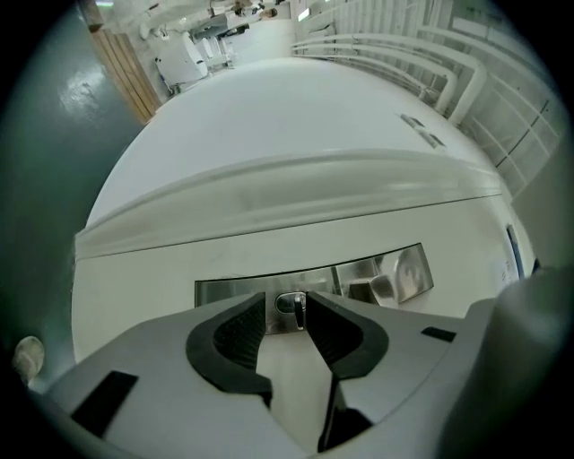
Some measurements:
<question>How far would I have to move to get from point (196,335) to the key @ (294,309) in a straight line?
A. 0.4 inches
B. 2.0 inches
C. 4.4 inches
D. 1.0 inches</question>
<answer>C</answer>
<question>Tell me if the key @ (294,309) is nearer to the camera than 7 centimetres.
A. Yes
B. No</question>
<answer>B</answer>
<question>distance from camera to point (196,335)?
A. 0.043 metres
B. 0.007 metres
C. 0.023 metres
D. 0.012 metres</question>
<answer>A</answer>
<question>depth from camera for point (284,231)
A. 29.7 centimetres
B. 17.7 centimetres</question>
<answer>B</answer>
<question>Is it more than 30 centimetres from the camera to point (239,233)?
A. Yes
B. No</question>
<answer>B</answer>
